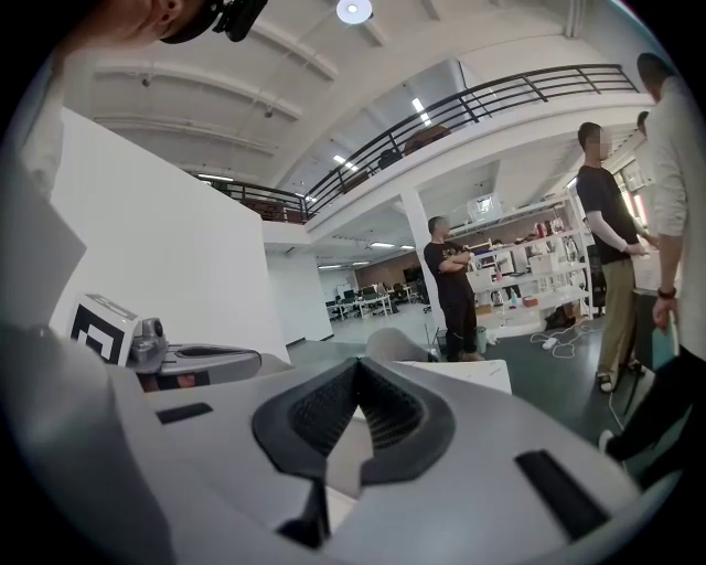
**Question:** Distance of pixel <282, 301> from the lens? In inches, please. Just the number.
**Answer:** 162.7

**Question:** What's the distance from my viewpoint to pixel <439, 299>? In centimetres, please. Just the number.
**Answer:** 158.1

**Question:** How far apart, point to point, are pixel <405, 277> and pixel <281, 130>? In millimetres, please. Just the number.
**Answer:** 6442

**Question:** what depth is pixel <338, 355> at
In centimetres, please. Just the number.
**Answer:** 297.8

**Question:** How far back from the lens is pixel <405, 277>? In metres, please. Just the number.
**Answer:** 6.068

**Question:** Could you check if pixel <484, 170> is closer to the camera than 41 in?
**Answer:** no

